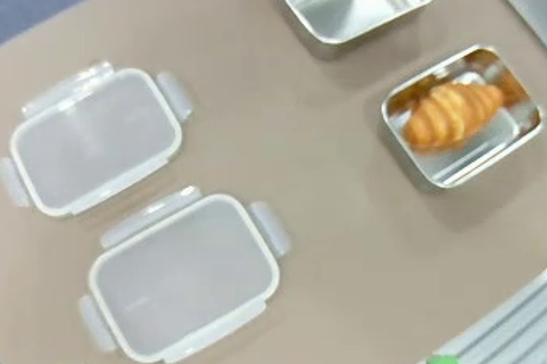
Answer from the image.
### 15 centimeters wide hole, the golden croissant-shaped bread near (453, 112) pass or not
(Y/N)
Y

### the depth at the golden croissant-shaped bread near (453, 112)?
63.2 centimeters

